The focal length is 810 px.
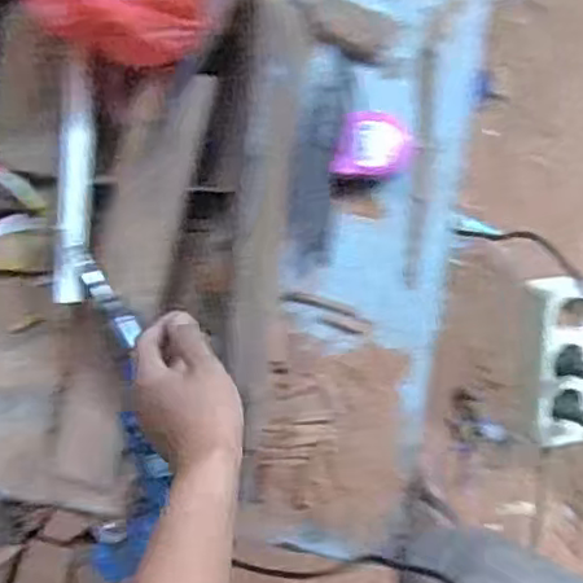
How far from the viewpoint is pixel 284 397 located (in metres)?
0.813

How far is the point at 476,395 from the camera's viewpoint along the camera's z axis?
1284 mm

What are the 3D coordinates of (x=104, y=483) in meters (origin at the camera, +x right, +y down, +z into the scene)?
(-0.199, 0.204, 0.853)

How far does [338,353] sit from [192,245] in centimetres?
18.3

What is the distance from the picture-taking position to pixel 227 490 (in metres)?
0.548

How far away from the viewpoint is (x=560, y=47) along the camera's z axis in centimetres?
132.2

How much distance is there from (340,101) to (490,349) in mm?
598

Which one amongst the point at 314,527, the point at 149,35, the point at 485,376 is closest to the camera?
the point at 149,35

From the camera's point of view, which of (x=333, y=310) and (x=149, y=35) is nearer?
(x=149, y=35)

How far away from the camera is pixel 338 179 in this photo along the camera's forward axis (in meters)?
0.814

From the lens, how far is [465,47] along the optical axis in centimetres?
82.4

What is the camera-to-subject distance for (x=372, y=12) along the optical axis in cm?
82.9

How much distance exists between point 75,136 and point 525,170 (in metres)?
0.784

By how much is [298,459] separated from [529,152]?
75.2 cm

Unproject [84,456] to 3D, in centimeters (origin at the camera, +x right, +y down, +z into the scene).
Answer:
(-22.0, 17.6, 85.4)

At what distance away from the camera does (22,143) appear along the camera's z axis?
921 millimetres

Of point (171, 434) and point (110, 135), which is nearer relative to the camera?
point (171, 434)

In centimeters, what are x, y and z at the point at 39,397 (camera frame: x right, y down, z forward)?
(-27.0, 11.3, 86.2)

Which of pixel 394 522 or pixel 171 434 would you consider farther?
pixel 394 522

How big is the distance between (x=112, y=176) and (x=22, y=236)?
114mm

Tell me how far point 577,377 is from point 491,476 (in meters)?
0.591

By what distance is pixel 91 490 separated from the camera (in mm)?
864

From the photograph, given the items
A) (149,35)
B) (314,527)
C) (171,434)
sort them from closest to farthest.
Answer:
(171,434) → (149,35) → (314,527)
